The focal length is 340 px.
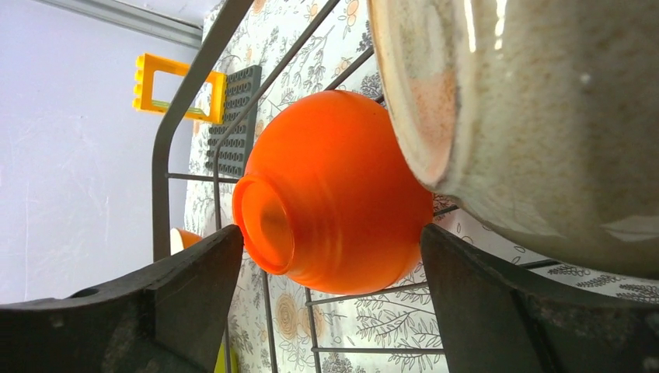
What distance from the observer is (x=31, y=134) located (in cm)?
50.2

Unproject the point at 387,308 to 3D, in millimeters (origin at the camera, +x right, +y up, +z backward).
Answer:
(34, -73, -207)

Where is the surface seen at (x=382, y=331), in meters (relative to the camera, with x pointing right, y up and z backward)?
(0.031, -0.088, -0.209)

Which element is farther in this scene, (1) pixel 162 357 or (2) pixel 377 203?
(2) pixel 377 203

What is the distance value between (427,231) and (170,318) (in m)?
0.099

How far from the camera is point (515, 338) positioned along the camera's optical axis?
7.3 cm

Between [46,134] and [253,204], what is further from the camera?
[46,134]

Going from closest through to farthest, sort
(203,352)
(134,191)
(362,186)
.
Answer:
(203,352) → (362,186) → (134,191)

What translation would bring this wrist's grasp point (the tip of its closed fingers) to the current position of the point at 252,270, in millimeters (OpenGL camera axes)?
(-86, -69, -214)

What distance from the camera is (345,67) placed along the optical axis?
0.256m

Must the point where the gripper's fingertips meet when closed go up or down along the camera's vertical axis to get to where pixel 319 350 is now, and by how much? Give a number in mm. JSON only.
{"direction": "down", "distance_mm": 105}

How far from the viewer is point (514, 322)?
2.85 inches

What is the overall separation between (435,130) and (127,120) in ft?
2.098

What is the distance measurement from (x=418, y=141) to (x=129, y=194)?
63.9cm

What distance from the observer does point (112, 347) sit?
63mm

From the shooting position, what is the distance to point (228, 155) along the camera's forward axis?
0.408 metres

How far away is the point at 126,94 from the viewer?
569 millimetres

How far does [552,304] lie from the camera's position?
63mm

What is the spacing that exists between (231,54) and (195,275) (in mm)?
429

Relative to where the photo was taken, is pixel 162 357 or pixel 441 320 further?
pixel 441 320

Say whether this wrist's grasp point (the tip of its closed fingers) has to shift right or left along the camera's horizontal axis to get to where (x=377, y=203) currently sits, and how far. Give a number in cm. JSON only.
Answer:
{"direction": "right", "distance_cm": 1.8}

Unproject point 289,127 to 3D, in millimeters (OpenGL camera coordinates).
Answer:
(-18, 26, -141)

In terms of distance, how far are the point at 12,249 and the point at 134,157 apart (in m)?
0.217

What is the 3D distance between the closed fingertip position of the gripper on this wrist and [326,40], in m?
0.193

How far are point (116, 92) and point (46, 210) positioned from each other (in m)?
0.218

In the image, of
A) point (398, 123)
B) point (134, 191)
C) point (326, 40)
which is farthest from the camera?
point (134, 191)

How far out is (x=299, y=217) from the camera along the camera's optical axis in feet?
0.422
